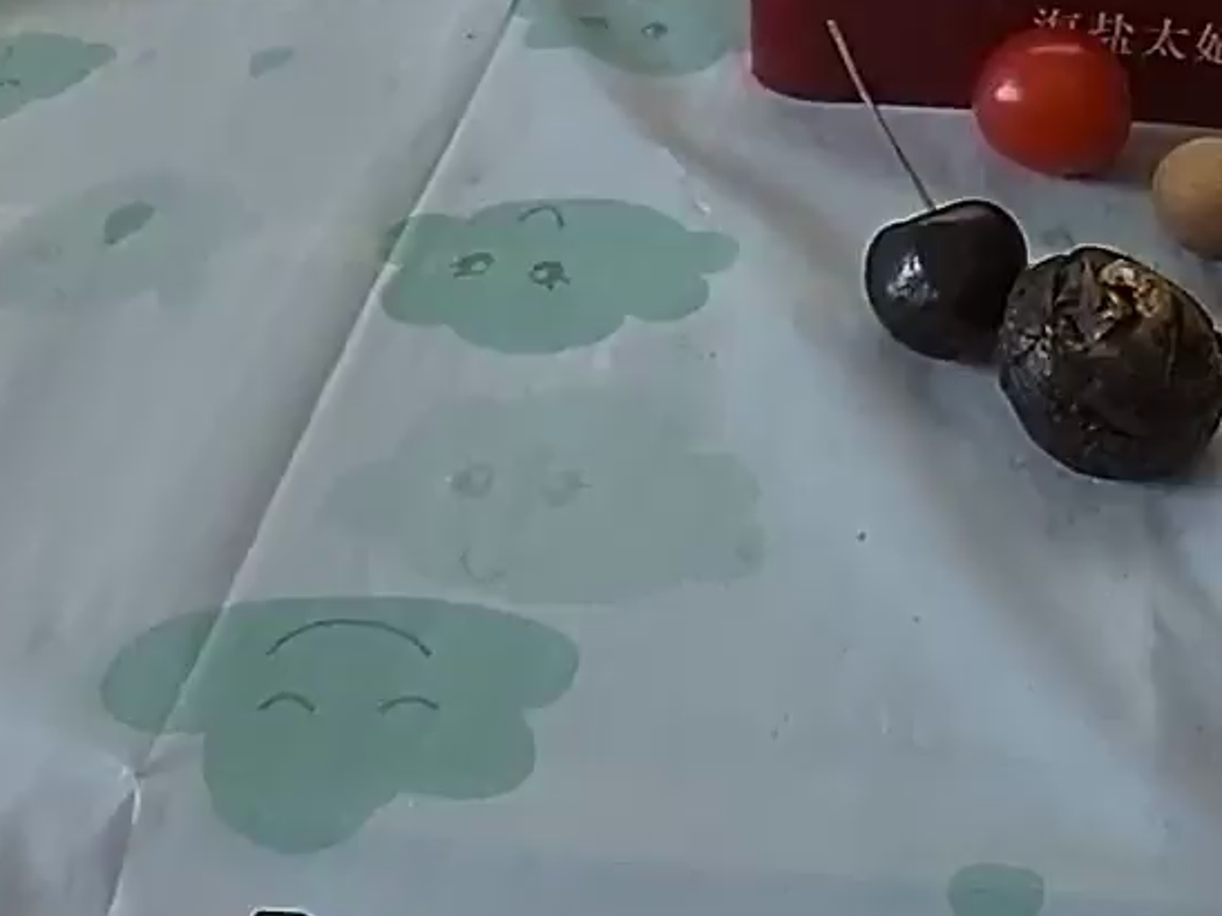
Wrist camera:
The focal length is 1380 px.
**Question:** To make the centring error on the cherry tomato seen at (1046, 99) worse, should the camera be rotated left or right?
A: right
B: left
**Answer:** B

**Question:** If I push the dried fruit seen at (1109, 363) from its right side, will it move toward the centre or away from the centre of the photo?
A: toward the centre
B: away from the centre
**Answer:** A

**Question:** Which way should the camera turn, right or left, for the dried fruit seen at (1109, 363) to leave the frame before whatever is at the centre of the current view does?
A: left
B: right
**Answer:** A

